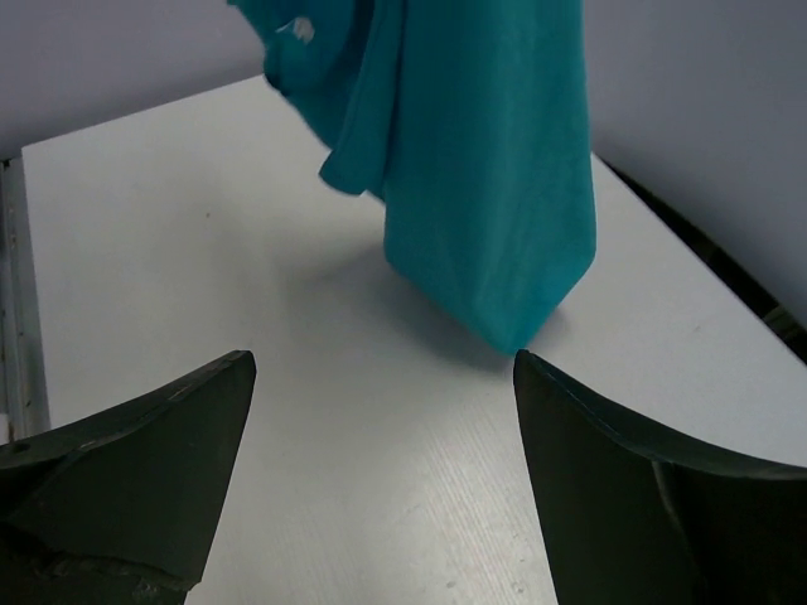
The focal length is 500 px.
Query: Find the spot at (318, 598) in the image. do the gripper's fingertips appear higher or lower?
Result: The gripper's fingertips are higher in the image.
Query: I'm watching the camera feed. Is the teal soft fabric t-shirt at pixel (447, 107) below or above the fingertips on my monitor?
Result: In the image, the teal soft fabric t-shirt at pixel (447, 107) is above the fingertips.
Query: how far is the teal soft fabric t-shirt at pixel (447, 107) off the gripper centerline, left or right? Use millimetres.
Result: Seen from the wrist camera, the teal soft fabric t-shirt at pixel (447, 107) is offset from the fingertips by 32 millimetres to the right.
